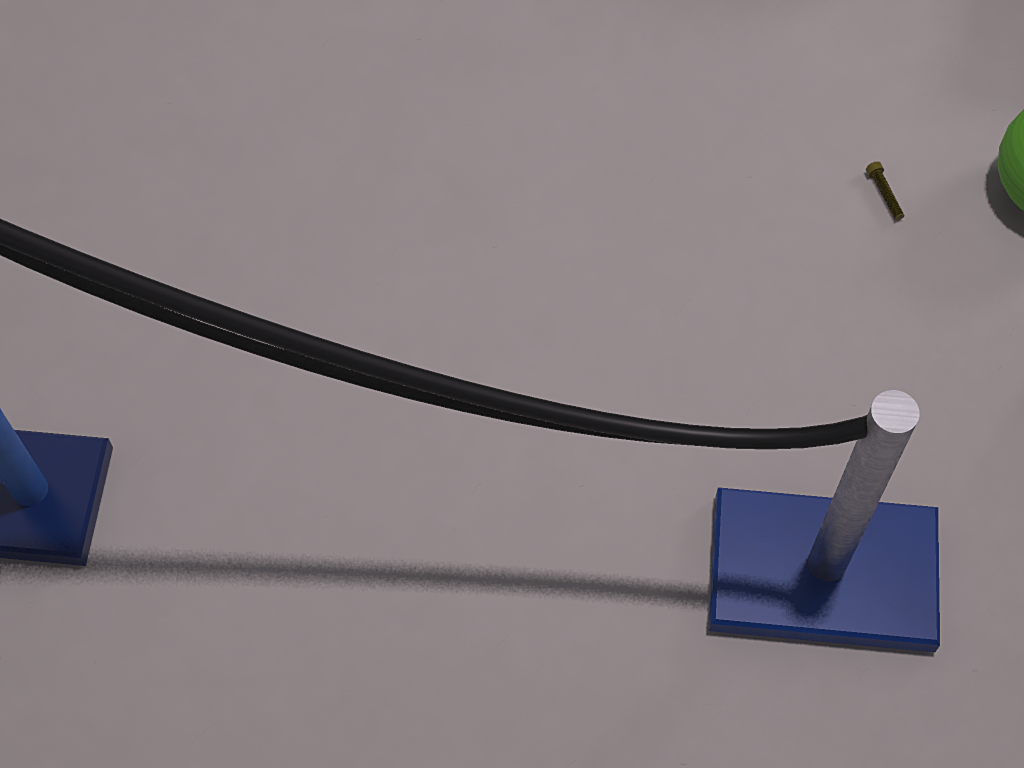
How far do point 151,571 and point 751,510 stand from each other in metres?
0.302

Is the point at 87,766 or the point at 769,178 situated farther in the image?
the point at 769,178

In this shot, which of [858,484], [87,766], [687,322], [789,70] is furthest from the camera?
[789,70]

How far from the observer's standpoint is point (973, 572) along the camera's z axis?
837mm

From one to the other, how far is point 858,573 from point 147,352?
0.389 meters

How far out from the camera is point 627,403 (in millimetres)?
881

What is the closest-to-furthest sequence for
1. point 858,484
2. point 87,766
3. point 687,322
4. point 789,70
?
point 858,484, point 87,766, point 687,322, point 789,70

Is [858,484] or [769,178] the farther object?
[769,178]

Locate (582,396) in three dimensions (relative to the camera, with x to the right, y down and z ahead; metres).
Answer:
(0.037, 0.007, 0.883)

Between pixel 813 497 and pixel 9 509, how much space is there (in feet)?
1.323

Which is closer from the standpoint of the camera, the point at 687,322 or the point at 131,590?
the point at 131,590

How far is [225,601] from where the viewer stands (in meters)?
0.833

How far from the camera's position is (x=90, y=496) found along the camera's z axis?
2.767 feet

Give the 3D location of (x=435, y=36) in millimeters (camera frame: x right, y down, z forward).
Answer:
(-45, -206, 991)

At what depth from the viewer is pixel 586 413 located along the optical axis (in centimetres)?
70.3

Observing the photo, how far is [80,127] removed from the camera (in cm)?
96.4

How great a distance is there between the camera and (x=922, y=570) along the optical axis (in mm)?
822

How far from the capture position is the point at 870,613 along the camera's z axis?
0.812 metres

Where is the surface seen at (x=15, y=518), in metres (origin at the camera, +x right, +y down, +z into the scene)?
(-0.248, 0.067, 0.838)

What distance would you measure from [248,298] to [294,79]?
0.148m

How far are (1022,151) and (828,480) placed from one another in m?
0.207

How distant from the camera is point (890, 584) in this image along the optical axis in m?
0.819

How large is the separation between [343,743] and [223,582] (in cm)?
10.3
